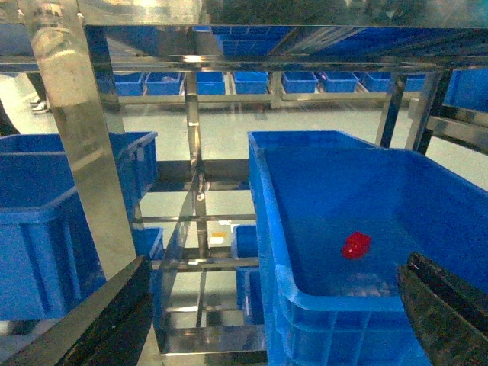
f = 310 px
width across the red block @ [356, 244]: 5 centimetres
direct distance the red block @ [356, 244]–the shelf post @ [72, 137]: 48 centimetres
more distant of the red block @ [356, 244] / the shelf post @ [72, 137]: the red block
